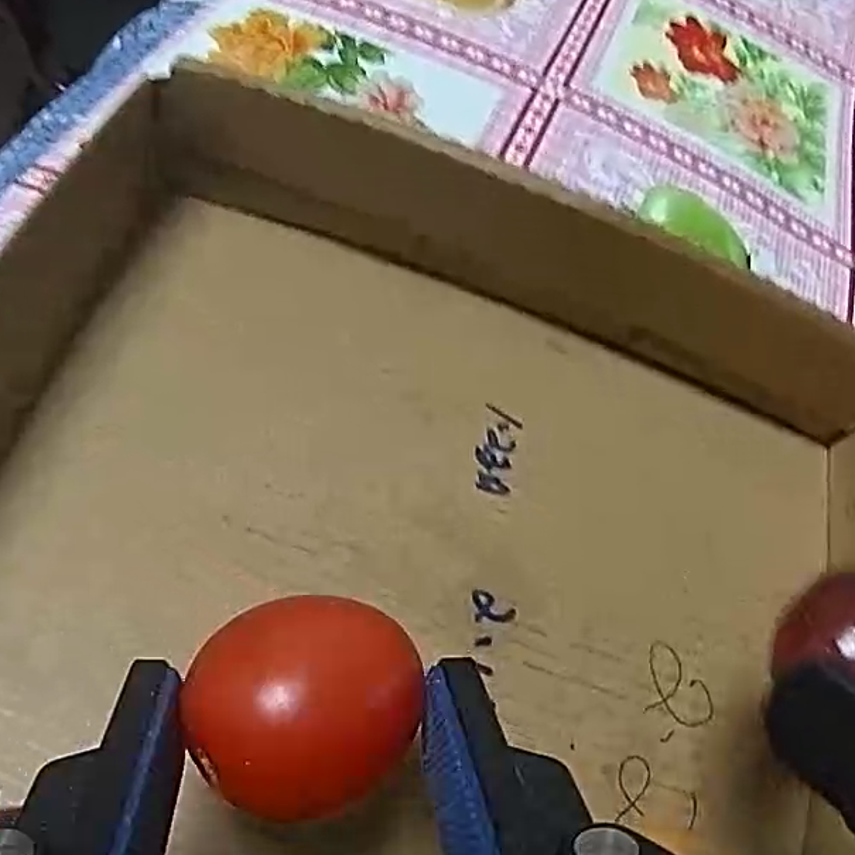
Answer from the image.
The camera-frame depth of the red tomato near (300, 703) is 10.4 centimetres.
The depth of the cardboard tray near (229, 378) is 18.9 centimetres.
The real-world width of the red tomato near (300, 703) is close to 3.1 centimetres.
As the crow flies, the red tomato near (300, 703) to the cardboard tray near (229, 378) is 9.9 centimetres.
